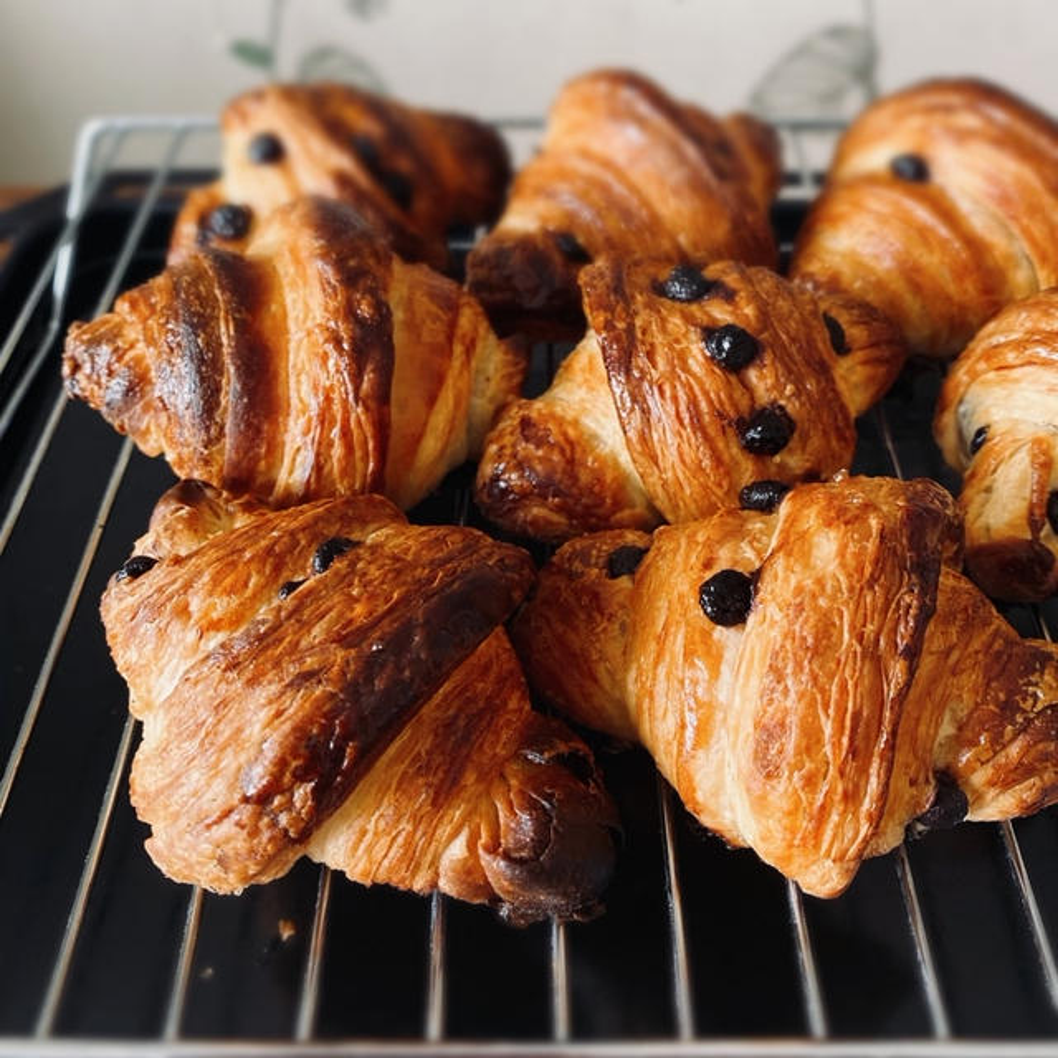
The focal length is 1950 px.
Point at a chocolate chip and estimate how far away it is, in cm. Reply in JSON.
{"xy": [683, 285], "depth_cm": 43.2}
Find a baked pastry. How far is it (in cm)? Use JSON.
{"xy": [346, 705], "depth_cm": 35.7}
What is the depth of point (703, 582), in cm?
38.5
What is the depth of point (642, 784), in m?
0.41
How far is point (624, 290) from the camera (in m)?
0.43
